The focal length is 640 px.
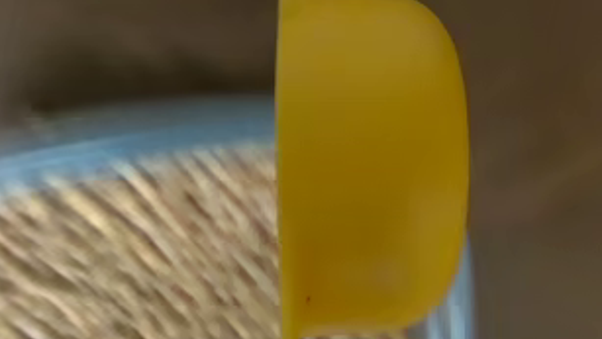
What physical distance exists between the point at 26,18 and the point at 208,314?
12.2cm

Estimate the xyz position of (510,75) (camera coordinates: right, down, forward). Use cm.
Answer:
(8.2, -3.6, 25.6)

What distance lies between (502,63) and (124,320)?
17.1cm

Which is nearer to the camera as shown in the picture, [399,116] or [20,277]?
[399,116]

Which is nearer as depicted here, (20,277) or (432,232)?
(432,232)

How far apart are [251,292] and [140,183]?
0.173 feet

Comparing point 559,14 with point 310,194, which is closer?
point 310,194

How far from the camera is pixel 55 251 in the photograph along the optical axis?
18.3 centimetres

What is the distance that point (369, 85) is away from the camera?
102 millimetres

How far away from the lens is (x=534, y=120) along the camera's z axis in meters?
0.26

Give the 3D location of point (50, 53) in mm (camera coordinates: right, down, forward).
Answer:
(-90, -41, 227)

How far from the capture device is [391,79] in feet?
0.34

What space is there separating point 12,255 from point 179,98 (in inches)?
3.39

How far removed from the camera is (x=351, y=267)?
0.324 ft

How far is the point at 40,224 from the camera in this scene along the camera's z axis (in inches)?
7.07

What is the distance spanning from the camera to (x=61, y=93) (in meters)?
0.23

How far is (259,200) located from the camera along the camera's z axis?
0.20m

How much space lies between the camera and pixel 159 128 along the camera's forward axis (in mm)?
172

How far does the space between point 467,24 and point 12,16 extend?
0.547 feet

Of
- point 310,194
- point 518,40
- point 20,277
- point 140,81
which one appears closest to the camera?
point 310,194

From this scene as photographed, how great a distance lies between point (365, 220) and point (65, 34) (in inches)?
6.64

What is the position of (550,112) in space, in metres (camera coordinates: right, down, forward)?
(0.099, -0.022, 0.260)

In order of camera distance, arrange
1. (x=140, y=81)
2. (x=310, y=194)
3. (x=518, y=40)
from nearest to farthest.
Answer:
(x=310, y=194)
(x=140, y=81)
(x=518, y=40)
